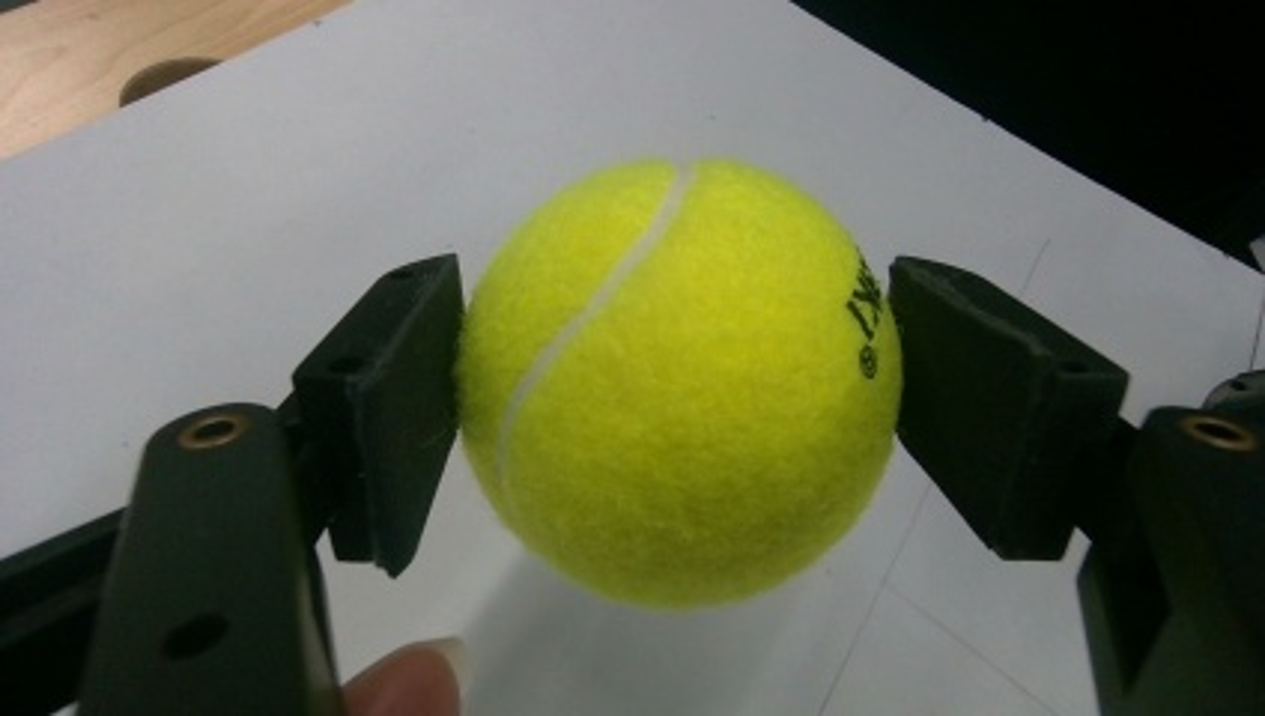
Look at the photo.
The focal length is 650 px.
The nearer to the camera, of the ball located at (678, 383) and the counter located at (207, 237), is the ball.
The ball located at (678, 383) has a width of 7 centimetres.
